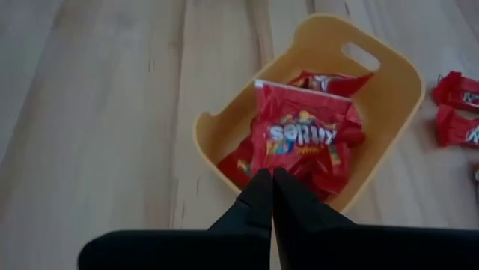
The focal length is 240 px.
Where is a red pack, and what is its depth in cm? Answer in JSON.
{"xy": [340, 85], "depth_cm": 17.6}
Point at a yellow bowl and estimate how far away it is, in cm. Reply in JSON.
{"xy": [388, 100], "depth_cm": 19.1}
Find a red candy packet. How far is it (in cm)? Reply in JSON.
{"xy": [456, 128], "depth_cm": 20.7}
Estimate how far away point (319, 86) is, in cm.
17.3
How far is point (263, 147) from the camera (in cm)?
15.8
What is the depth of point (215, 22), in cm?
26.2
